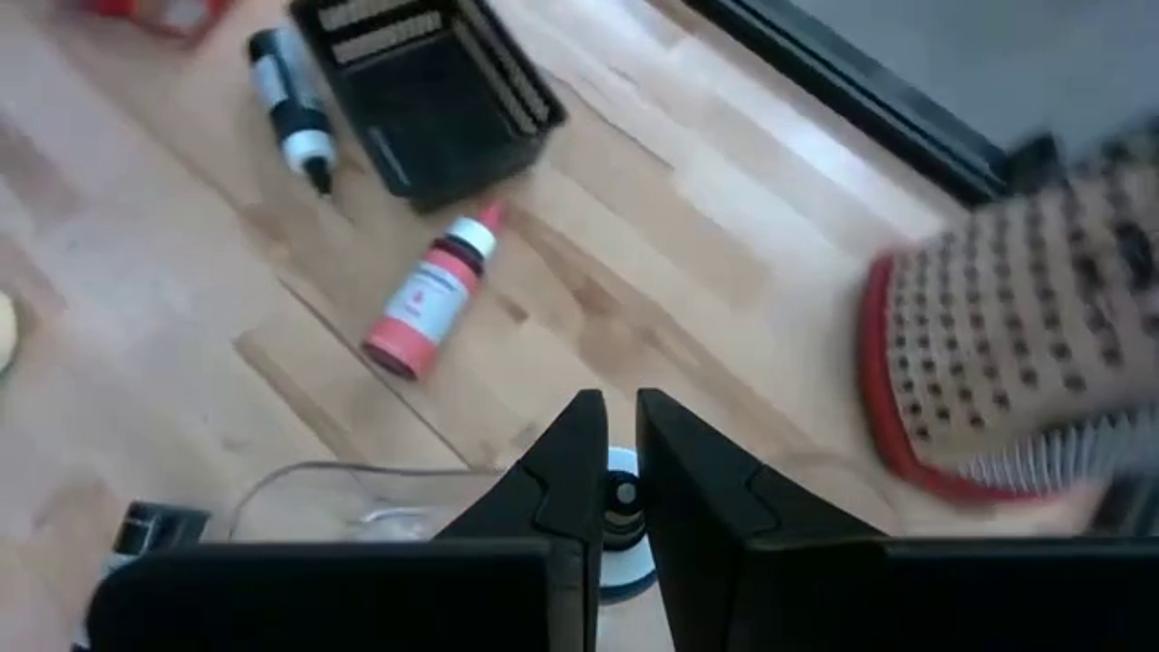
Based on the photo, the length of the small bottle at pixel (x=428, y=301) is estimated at 0.113 m.
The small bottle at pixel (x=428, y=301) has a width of 0.034 m.
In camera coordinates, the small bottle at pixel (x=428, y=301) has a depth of 0.319 m.
